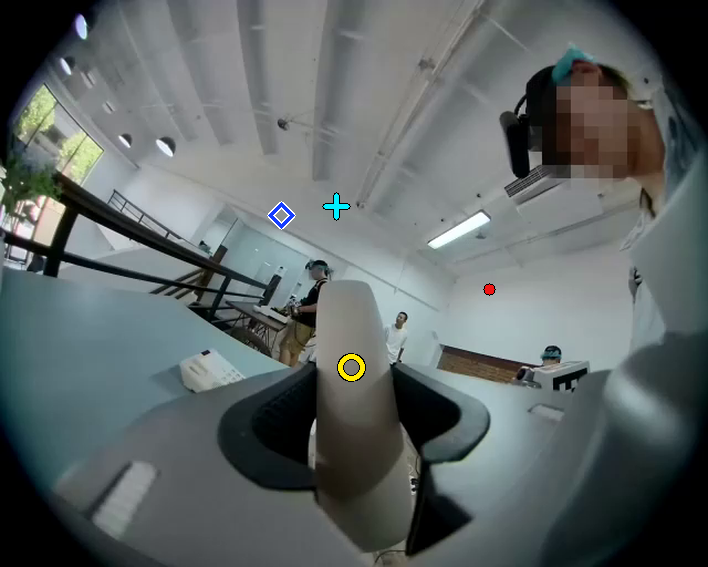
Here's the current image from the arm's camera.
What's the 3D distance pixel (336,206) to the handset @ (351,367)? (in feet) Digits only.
12.4
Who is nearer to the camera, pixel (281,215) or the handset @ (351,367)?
handset @ (351,367)
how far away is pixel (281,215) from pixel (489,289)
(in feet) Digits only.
14.9
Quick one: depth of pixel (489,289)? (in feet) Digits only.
9.4
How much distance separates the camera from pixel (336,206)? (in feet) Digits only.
11.3
